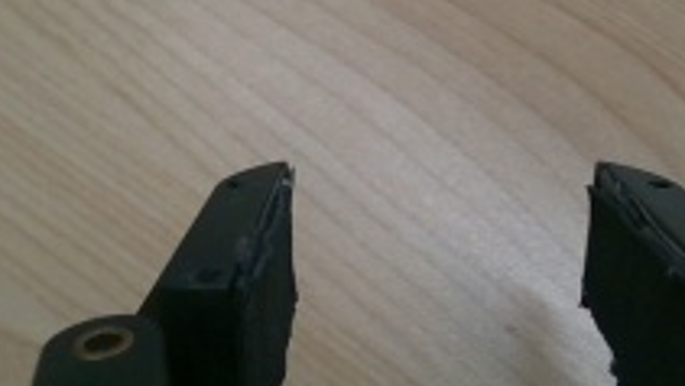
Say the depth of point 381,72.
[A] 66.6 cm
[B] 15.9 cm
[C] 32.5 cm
[B]

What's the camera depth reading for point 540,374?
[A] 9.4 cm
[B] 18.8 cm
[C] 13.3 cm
[C]

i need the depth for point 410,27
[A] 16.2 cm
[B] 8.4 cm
[A]

